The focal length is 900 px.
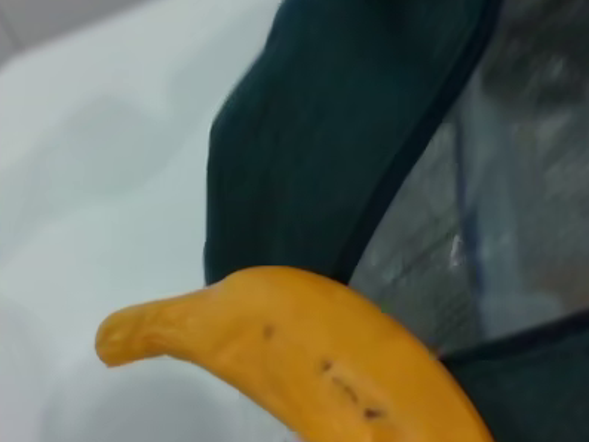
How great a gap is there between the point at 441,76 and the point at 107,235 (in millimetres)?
349

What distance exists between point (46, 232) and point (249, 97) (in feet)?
1.180

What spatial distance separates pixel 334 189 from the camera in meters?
0.262

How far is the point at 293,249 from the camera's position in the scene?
264 millimetres

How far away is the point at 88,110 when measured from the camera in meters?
0.675

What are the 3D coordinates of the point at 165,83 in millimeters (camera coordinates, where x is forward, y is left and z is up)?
(674, 97, 103)

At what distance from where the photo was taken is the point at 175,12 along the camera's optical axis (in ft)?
2.430

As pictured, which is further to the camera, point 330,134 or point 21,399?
point 21,399

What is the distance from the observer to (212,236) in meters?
0.273

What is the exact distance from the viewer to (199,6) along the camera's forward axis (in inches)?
29.08

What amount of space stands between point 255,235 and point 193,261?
27.5cm

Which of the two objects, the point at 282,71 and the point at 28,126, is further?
the point at 28,126

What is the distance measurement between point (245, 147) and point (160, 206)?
322 millimetres

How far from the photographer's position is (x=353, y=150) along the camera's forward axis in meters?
0.261

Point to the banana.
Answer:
(387, 435)

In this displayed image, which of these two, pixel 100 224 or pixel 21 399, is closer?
pixel 21 399

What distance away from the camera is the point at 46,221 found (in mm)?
597

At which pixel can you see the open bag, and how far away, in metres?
[343,138], 0.262 metres

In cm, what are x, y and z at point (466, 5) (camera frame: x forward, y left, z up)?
(26.3, -4.9, 6.2)
